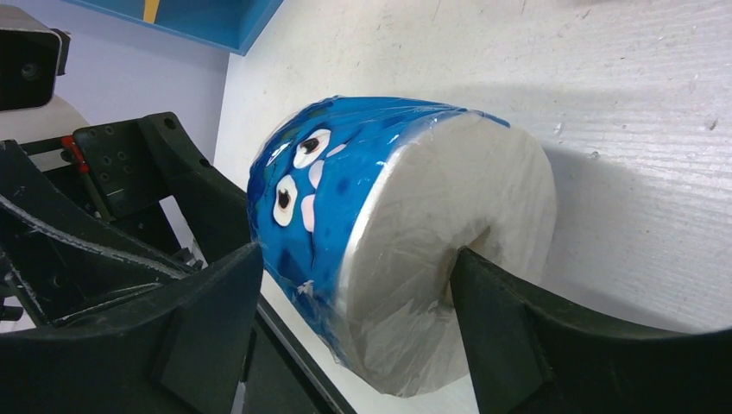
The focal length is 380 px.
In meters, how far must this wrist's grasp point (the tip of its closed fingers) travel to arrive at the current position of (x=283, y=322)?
0.276

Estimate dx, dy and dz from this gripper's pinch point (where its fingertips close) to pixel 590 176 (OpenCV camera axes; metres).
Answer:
(0.099, -0.031, 0.008)

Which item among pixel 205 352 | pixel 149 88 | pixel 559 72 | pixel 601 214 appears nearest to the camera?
pixel 205 352

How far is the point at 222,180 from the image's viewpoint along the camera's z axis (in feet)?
0.742

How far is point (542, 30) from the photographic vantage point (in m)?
0.182

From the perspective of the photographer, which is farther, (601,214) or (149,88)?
(149,88)

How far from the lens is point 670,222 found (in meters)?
0.134

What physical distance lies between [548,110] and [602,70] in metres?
0.026

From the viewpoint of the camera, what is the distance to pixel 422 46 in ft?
0.830

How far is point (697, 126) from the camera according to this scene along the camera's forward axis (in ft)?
0.427

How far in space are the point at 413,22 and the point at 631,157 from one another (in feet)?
0.577

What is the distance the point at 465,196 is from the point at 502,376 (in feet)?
0.179

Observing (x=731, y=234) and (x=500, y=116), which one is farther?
(x=500, y=116)

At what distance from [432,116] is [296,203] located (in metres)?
0.054

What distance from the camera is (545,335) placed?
74 mm

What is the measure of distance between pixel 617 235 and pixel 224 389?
0.152 meters

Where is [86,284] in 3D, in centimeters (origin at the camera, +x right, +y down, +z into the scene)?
(-12.6, 3.5, 16.8)

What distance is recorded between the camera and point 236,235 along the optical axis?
0.227 metres

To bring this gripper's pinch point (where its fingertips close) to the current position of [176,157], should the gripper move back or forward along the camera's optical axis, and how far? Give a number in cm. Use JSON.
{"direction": "forward", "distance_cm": 6.9}

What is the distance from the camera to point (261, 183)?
15.2cm

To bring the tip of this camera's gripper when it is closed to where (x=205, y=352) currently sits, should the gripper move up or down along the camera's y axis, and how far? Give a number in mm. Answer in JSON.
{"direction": "down", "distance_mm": 19}

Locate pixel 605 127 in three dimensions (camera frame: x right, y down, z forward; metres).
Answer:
(0.101, -0.033, 0.154)

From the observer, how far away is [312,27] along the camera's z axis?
400mm

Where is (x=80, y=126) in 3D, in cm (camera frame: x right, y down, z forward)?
(-16.0, -4.5, 20.9)

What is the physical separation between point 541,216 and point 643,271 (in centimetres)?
4.0

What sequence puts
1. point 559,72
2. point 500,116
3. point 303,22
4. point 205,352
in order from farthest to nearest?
point 303,22, point 500,116, point 559,72, point 205,352

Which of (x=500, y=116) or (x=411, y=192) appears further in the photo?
(x=500, y=116)
